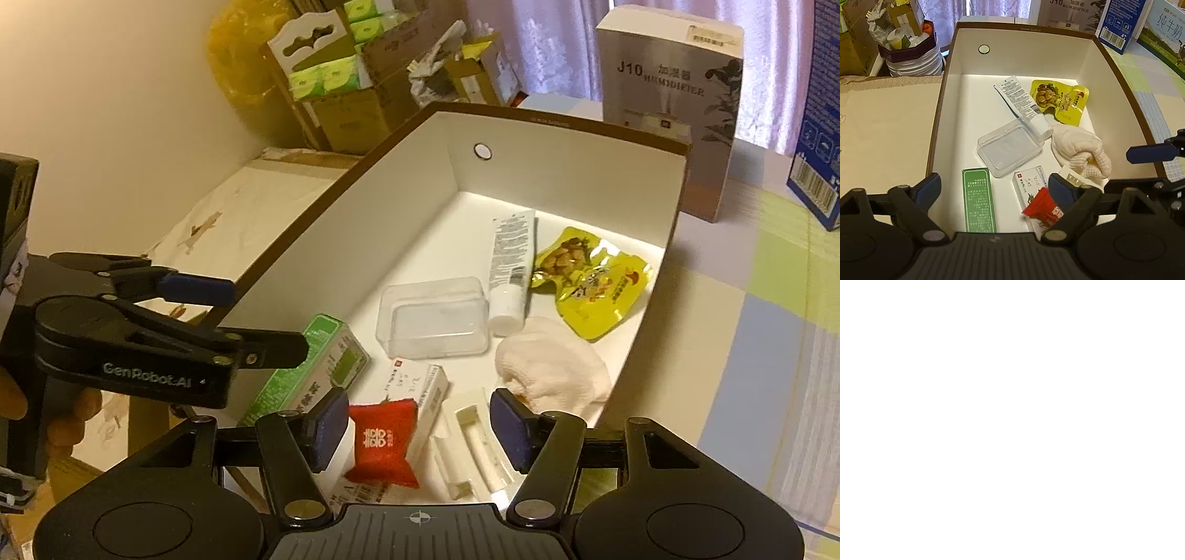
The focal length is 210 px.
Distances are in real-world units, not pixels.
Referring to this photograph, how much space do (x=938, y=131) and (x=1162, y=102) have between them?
0.517 m

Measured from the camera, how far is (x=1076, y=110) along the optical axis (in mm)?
353

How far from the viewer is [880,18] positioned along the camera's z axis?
653 mm

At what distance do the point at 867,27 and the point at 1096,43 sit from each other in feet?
3.272

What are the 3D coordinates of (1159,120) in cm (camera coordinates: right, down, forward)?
(34.0, -3.8, 38.9)

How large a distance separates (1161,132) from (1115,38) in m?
0.292

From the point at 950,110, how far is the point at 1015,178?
4.88 inches

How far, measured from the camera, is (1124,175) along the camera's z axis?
0.850 ft

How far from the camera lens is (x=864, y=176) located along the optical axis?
508 mm

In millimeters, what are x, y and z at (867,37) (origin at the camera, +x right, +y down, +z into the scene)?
(-687, -481, 722)

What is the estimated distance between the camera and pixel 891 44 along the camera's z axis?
72.5 centimetres

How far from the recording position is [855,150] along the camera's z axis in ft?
1.798

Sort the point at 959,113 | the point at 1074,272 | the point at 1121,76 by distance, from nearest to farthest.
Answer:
the point at 1074,272 → the point at 1121,76 → the point at 959,113

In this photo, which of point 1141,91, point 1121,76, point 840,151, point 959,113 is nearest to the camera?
point 1121,76

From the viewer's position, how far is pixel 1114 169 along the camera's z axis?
0.938ft

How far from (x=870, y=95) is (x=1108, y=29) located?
872 millimetres

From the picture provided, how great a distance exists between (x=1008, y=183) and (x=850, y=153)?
589 millimetres

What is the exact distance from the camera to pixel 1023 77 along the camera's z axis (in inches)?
15.46

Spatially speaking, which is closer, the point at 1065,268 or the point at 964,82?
the point at 1065,268

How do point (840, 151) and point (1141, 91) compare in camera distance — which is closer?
point (1141, 91)

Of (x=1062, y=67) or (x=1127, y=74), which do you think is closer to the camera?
(x=1062, y=67)

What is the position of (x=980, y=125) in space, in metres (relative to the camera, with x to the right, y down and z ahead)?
(-0.050, -0.023, 0.325)

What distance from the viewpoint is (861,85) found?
2.272ft
